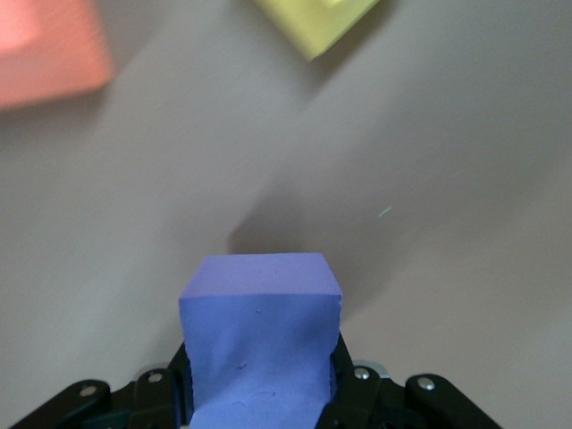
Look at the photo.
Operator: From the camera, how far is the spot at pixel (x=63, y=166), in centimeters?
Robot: Close to 18.6 cm.
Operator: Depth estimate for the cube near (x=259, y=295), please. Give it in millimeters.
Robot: Estimated at 119 mm.
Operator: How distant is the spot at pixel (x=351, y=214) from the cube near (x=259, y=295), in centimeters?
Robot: My estimate is 9.4 cm.
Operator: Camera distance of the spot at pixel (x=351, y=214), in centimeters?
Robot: Estimated at 19.6 cm.
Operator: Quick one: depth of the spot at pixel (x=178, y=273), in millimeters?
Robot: Roughly 197 mm.
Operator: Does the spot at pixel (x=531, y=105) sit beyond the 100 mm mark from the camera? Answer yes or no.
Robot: yes
